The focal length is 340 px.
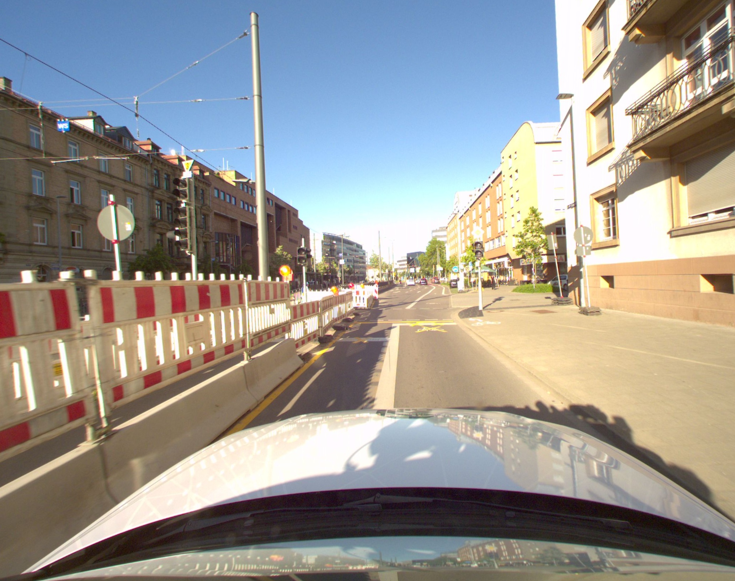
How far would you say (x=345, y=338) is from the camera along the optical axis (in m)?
9.11

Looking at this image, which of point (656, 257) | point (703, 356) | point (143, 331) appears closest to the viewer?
point (143, 331)

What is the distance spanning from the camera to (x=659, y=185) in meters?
8.60

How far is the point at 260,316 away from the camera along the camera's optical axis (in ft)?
17.5

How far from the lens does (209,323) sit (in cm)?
392

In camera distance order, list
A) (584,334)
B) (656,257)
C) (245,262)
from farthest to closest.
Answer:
(245,262)
(656,257)
(584,334)

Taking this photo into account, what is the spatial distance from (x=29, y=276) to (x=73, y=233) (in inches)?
392

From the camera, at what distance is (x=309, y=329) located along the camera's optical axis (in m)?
8.15

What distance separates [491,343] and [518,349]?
37.1 inches

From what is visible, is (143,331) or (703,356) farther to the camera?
(703,356)

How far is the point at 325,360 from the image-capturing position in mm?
6871

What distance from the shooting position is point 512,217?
150 ft

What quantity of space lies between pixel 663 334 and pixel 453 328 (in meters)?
5.14

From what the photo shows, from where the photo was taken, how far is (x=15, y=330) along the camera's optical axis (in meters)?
2.16

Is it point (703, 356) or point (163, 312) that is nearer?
point (163, 312)

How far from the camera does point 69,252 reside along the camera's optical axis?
32.0 m

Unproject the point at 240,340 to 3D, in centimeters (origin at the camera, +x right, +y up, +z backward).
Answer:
(-157, -61, -453)

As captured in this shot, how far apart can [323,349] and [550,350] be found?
182 inches

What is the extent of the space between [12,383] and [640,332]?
397 inches

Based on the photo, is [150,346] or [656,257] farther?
[656,257]

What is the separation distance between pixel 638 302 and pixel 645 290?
20.7 inches

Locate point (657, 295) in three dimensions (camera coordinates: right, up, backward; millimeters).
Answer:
(8167, -147, -8945)

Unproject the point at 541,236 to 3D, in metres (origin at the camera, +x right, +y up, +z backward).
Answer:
(16.19, 4.94, -30.41)
